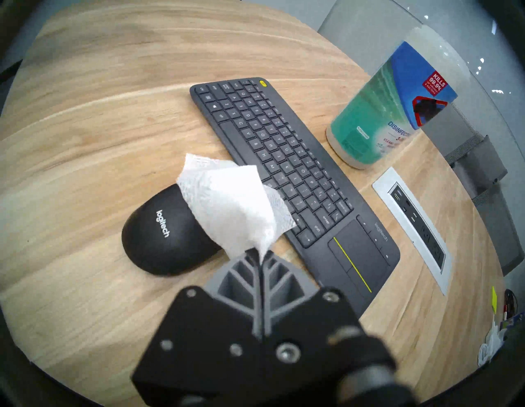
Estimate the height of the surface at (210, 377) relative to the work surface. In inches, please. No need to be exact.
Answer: around 5 in
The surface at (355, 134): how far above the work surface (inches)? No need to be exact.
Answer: around 2 in
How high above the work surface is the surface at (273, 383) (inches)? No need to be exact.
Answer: around 5 in
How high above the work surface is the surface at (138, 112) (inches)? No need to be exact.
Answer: around 0 in
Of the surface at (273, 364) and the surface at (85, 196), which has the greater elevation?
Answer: the surface at (273, 364)
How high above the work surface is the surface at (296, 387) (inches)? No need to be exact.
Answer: around 5 in
